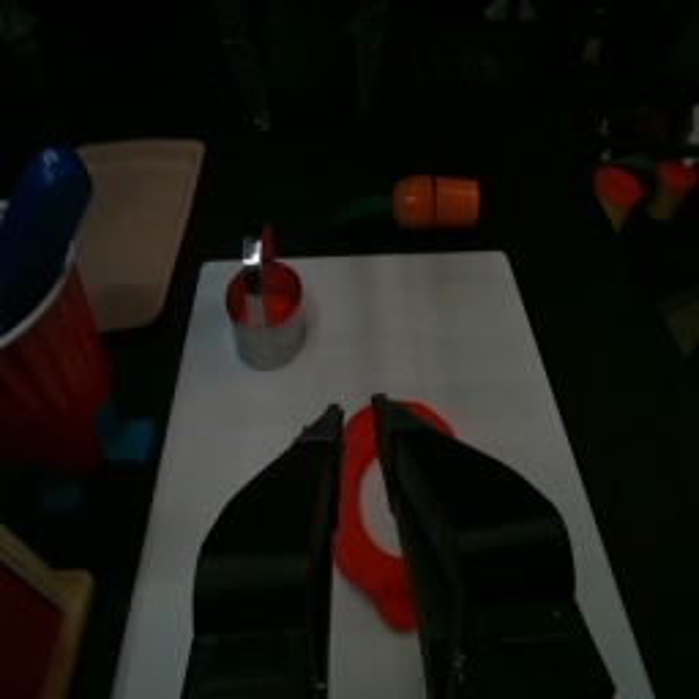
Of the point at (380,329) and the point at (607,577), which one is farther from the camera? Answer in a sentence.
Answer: That would be the point at (380,329).
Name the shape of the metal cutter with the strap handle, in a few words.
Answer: A short, open cylinder
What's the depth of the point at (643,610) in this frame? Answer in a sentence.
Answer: The depth is 221 mm.
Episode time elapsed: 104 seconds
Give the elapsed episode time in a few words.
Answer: 104 seconds
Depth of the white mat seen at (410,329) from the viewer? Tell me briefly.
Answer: Approximately 317 mm.
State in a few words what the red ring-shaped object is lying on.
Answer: A white board
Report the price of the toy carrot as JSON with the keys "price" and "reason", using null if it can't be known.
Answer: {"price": null, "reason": "The photo can't show what the toy carrot cost, so I can't tell."}
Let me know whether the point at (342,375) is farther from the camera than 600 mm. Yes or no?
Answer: No.
